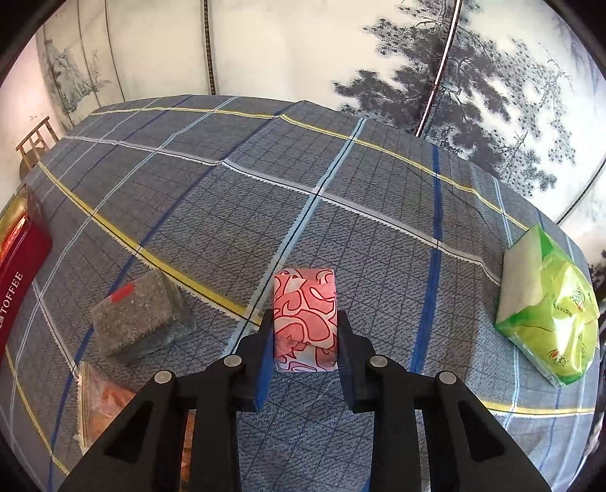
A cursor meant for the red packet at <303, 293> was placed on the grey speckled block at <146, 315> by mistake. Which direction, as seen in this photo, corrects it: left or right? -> right
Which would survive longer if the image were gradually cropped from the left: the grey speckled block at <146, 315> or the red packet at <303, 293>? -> the red packet
